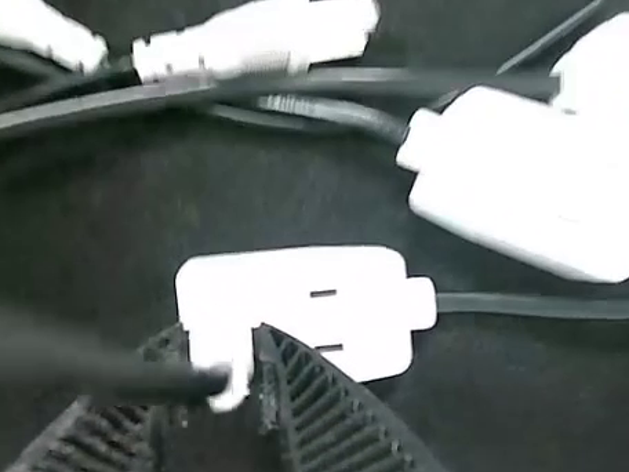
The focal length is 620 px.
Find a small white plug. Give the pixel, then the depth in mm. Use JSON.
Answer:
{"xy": [232, 387], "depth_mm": 121}

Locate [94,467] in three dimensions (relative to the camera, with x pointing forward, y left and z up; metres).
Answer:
(0.089, 0.032, -0.034)

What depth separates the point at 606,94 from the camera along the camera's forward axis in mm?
151

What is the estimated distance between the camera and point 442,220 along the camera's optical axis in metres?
0.143

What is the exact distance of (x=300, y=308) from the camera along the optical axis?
13.3 centimetres

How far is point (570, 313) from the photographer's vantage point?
15.9cm

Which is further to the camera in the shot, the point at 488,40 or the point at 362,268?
the point at 488,40

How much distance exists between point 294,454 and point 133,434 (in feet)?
0.085

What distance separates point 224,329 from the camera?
5.01 inches

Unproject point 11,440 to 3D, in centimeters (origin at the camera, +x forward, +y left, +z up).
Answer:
(13.9, 7.0, -4.7)

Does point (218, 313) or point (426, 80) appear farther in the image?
point (426, 80)

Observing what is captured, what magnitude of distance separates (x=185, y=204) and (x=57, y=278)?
1.35 inches

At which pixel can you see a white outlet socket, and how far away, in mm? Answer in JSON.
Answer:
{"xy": [304, 302], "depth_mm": 133}

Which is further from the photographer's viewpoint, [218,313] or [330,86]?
[330,86]

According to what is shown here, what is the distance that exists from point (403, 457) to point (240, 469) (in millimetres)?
65

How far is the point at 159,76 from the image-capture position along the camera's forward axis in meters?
0.140

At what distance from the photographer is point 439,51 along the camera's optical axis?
158 mm

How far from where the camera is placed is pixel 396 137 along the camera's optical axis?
0.488 feet
